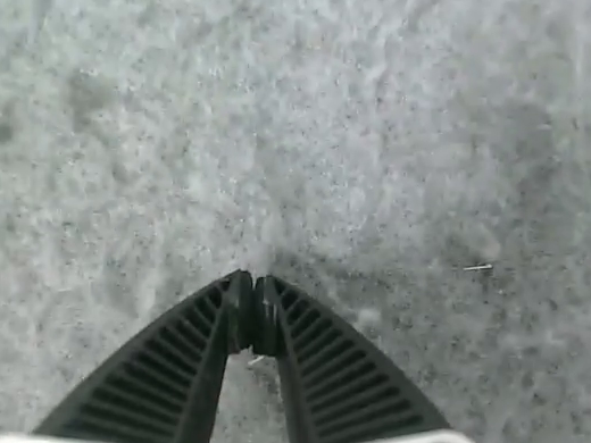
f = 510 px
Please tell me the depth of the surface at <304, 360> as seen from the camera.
4.0 inches.
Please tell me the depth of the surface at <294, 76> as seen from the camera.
5.5 inches.
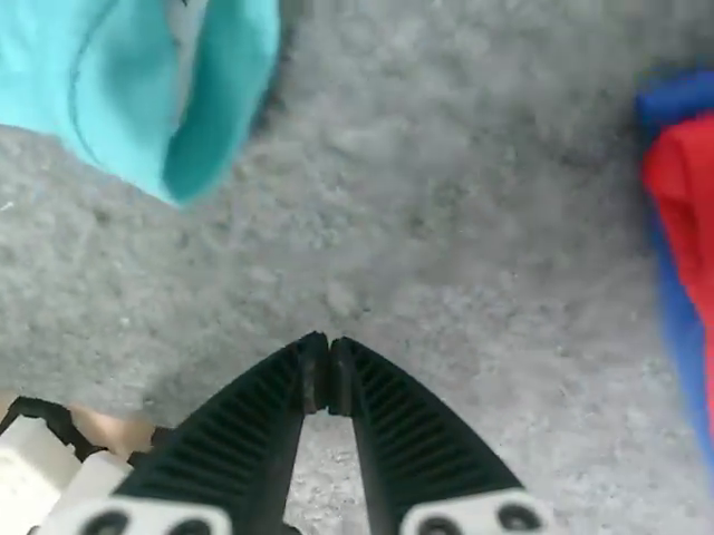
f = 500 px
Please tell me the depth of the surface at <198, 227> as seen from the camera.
5.6 inches.
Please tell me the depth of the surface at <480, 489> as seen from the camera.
3.2 inches.
